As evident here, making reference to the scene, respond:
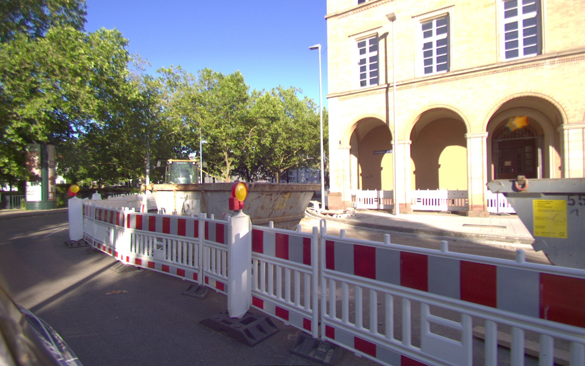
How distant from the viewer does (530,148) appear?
1757cm

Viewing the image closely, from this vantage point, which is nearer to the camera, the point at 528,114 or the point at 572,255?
the point at 572,255

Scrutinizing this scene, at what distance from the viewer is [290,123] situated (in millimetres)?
40243

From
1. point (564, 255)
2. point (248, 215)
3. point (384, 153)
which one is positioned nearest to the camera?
point (248, 215)

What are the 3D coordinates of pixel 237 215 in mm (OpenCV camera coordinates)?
(-818, 532, 4940)

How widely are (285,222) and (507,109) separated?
1422cm

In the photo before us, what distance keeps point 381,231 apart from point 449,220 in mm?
3226

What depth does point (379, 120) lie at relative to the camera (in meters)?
14.9

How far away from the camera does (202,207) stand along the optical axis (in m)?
5.55

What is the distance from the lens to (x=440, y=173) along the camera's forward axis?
16081mm

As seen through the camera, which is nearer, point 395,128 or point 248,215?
point 248,215

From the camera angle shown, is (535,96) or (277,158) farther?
(277,158)

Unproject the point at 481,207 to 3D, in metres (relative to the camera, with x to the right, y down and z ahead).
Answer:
(7.89, 1.01, 12.39)

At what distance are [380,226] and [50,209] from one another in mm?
19817

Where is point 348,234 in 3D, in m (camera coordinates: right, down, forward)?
(2.08, 1.76, 10.50)

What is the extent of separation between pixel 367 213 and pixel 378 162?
4.22 m

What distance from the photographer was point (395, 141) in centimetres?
1415

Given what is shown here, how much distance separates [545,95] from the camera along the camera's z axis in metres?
11.3

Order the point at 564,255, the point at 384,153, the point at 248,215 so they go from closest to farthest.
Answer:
the point at 248,215 < the point at 564,255 < the point at 384,153

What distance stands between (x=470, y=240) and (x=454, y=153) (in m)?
8.20

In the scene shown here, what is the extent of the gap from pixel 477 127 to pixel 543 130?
470 centimetres

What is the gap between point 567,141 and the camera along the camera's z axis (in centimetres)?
1099

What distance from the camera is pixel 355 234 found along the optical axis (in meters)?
10.4
